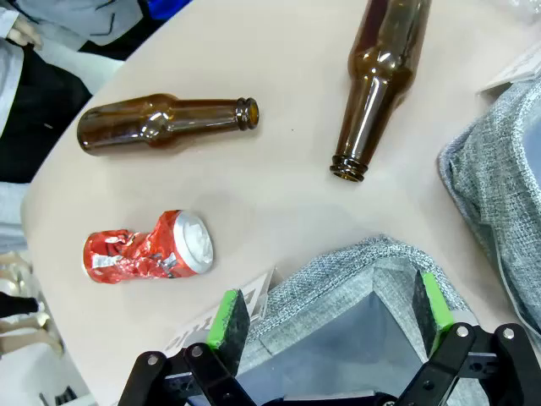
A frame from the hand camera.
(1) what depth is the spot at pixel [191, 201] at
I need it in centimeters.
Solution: 27.9
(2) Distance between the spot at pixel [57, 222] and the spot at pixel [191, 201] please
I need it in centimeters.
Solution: 21.9
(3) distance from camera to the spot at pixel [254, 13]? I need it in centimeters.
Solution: 28.3
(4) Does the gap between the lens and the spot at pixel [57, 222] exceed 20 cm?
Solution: Yes
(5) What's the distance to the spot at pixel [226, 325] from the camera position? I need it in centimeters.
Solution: 11.0
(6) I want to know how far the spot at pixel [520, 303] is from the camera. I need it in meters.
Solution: 0.156
